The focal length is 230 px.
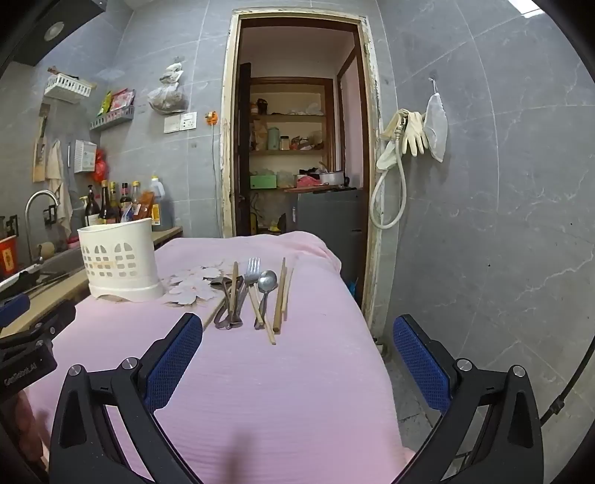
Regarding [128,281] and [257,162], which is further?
[257,162]

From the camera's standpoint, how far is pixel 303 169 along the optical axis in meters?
2.271

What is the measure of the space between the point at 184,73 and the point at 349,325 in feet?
4.133

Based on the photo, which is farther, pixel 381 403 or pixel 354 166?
pixel 354 166

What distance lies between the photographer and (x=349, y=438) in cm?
12.1

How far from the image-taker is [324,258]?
513 millimetres

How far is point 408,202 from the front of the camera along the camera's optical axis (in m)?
0.963

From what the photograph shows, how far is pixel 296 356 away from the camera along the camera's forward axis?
215 millimetres

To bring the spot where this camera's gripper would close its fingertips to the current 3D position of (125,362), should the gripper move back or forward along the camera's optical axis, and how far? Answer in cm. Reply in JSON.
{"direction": "back", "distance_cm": 6.8}

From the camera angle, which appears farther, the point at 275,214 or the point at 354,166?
the point at 275,214

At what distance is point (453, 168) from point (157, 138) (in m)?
1.266

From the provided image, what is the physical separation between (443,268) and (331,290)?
2.041 ft

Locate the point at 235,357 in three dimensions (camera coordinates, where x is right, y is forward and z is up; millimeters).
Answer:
(-62, 212, -113)

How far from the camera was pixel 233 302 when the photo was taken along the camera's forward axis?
1.020 feet

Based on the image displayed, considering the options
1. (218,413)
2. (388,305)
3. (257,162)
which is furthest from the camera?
(257,162)

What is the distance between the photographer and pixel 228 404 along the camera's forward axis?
152 mm

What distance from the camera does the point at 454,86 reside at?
493 mm

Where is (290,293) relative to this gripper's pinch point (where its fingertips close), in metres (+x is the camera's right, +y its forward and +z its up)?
(-0.009, 0.218, -0.033)

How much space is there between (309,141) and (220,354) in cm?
232.7

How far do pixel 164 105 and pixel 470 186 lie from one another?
4.101 feet

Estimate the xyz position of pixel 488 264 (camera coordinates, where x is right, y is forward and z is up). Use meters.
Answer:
(0.569, 0.493, -0.046)

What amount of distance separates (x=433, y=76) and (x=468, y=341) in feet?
3.219

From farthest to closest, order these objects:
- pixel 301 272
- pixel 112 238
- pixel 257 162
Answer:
pixel 257 162
pixel 301 272
pixel 112 238

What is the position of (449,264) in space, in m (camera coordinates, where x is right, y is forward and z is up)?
(0.557, 0.693, -0.058)

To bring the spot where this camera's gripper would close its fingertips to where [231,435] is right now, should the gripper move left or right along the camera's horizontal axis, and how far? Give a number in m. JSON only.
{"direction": "left", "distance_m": 0.049}

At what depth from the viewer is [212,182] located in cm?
96.3

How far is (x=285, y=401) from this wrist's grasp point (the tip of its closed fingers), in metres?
0.096
